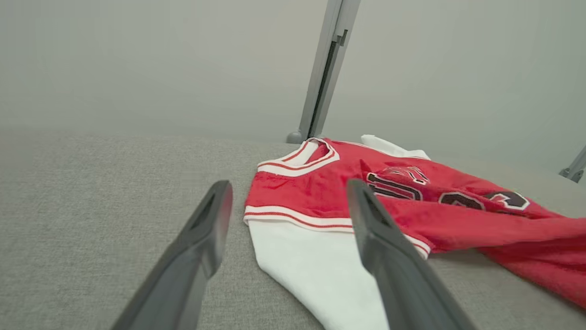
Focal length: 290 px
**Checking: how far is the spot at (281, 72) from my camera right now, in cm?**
67.0 centimeters

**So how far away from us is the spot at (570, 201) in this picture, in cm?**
45.7 centimeters

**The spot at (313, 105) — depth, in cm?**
73.2 centimeters

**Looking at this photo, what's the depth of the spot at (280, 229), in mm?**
242 millimeters

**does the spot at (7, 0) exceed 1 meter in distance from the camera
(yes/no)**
no

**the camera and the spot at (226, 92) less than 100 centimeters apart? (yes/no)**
yes

